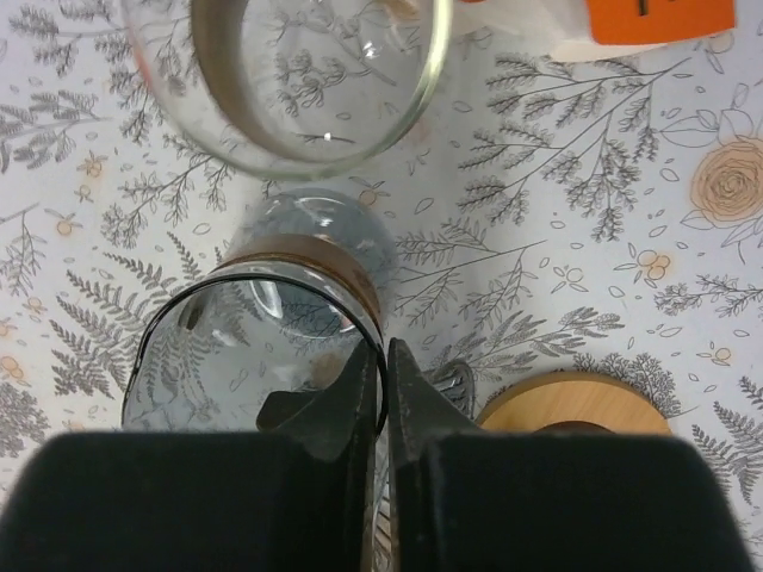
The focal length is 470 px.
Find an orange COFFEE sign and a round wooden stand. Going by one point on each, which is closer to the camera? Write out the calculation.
Orange COFFEE sign: pixel (628, 23), depth ≈ 15.8 cm
Round wooden stand: pixel (568, 399), depth ≈ 25.8 cm
Depths: 15.8 < 25.8
Closer: orange COFFEE sign
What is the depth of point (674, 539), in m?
0.03
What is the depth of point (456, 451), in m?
0.03
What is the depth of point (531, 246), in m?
0.24
